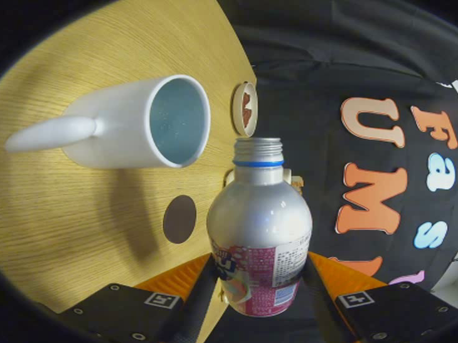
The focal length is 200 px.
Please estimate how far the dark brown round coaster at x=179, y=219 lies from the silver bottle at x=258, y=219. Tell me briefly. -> Roughly 260 millimeters.
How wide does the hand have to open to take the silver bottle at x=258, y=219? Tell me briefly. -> Something like 64 millimeters.
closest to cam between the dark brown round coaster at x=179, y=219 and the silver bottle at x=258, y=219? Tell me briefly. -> The silver bottle, I think.
